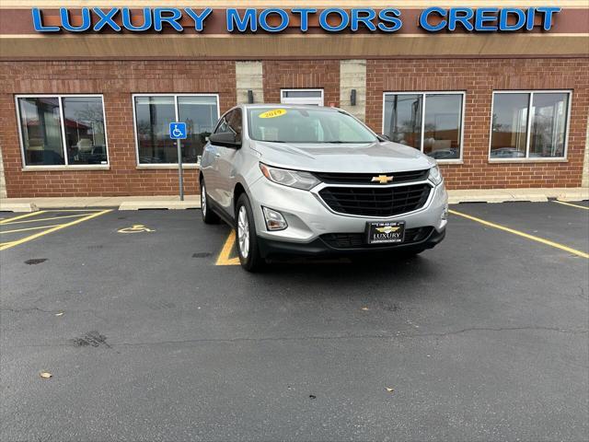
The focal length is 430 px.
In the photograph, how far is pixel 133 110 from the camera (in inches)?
432

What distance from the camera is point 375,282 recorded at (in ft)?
13.9

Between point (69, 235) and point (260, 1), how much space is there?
23.5ft

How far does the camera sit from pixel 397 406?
7.56ft

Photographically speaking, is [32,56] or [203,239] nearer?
[203,239]

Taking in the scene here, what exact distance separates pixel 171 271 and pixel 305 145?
1988mm

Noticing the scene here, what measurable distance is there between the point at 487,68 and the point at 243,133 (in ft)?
28.8

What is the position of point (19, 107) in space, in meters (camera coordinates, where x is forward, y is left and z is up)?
(10.88, 6.97, 2.88)

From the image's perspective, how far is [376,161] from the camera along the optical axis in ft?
13.1

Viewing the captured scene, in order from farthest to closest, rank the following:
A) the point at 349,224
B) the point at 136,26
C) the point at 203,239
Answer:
the point at 136,26 > the point at 203,239 > the point at 349,224

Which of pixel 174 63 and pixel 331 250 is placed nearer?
pixel 331 250

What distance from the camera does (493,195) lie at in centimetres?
1041

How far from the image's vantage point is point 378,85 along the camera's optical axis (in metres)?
11.0

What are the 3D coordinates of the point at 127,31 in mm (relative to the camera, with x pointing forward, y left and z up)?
(10172, 3963, 4487)

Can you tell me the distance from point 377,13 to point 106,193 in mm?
8246

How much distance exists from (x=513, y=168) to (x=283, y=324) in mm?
10647

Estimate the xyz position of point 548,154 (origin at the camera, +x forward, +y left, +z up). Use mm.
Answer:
(11945, -7089, 1859)

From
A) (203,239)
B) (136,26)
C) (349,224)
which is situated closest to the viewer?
(349,224)

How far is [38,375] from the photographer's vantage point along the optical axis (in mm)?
2615

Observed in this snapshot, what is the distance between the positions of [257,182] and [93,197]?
28.8 ft

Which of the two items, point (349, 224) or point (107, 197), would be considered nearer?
point (349, 224)

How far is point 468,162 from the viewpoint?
11.6 meters

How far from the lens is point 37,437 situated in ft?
6.80
